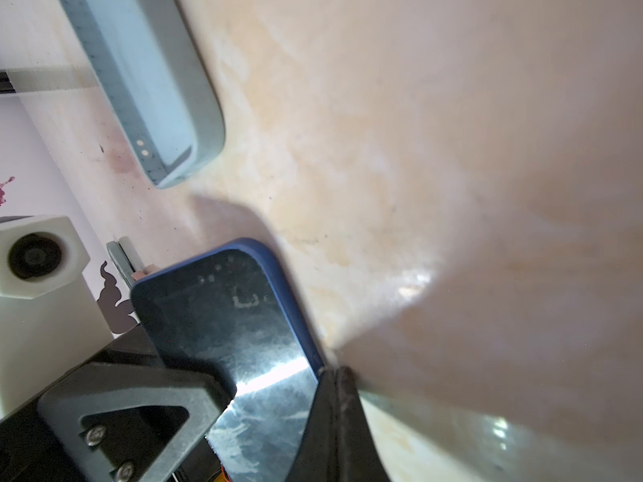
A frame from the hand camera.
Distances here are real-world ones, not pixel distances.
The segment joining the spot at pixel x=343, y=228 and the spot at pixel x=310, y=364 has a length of 5.2 centimeters.
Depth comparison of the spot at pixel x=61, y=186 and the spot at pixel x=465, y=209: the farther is the spot at pixel x=61, y=186.
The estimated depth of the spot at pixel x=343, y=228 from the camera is 6.8 centimeters.
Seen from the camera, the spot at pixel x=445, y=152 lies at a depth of 4.3 centimeters.
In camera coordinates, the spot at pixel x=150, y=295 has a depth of 11.6 centimeters.
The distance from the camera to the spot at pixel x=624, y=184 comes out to 3.1 centimeters.
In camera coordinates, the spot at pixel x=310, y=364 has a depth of 9.6 centimeters.
